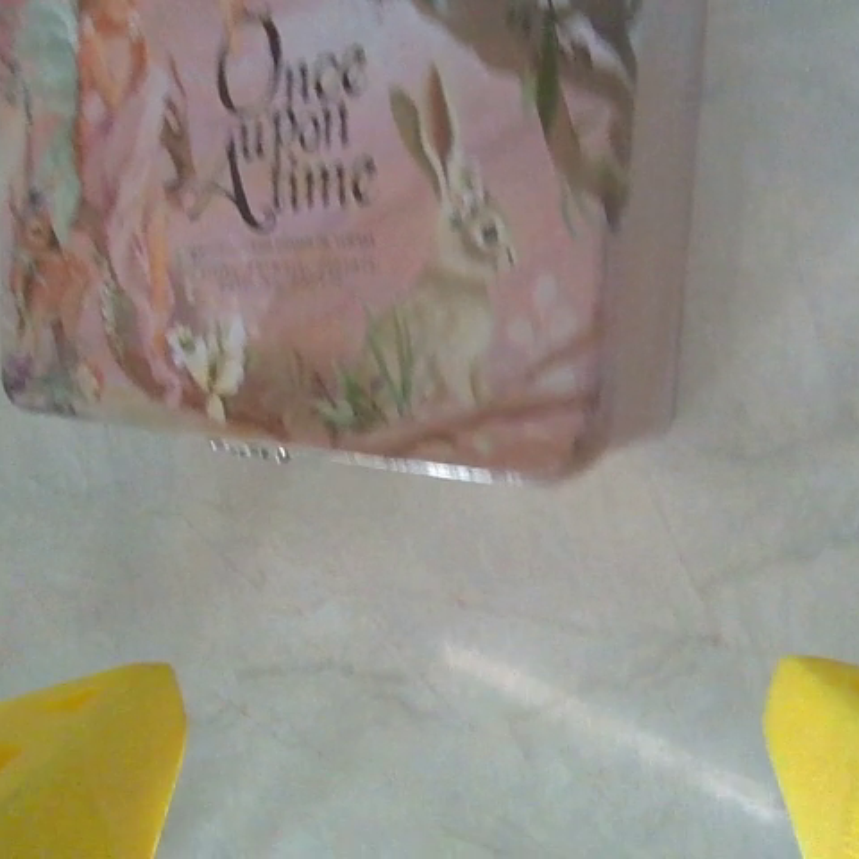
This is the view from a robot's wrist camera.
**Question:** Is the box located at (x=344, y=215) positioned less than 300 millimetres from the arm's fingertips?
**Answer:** yes

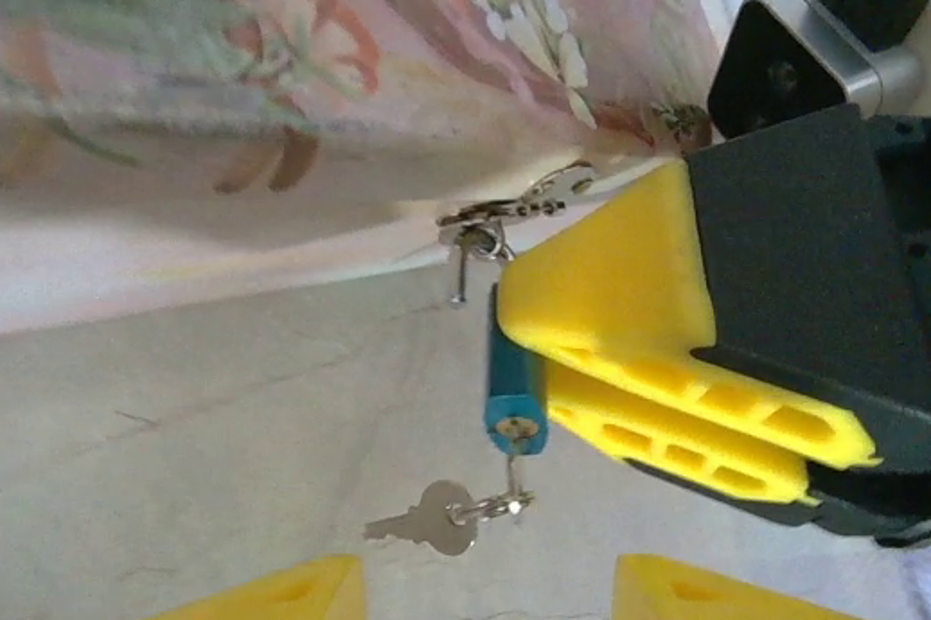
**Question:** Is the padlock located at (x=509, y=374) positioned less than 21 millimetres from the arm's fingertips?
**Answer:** no

